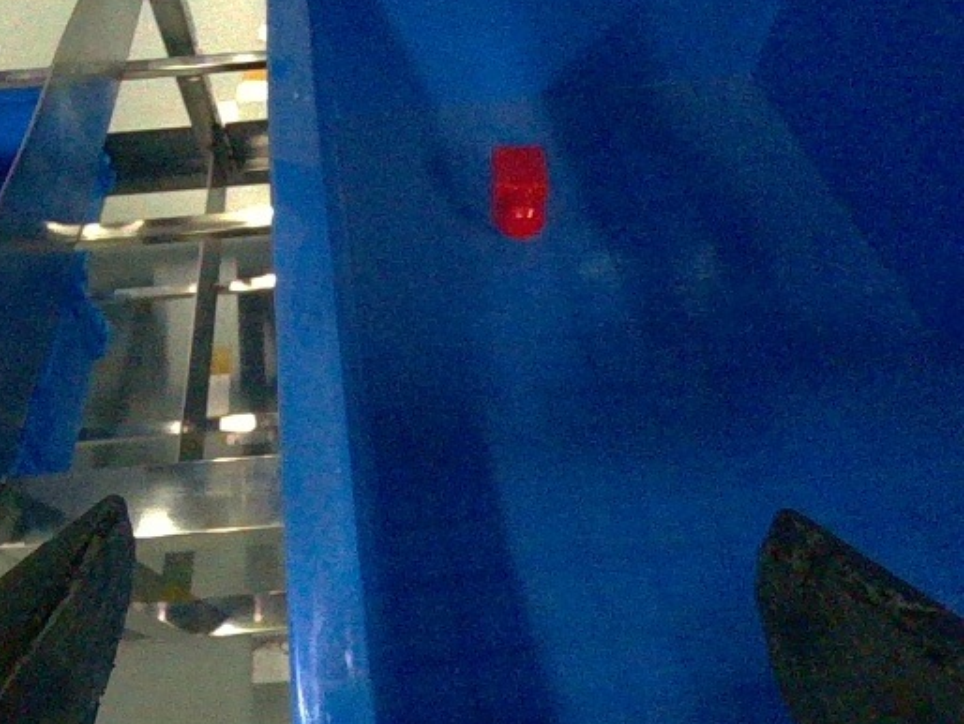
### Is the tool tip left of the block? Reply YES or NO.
YES.

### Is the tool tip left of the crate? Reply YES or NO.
NO.

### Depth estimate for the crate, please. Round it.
About 19 centimetres from the camera.

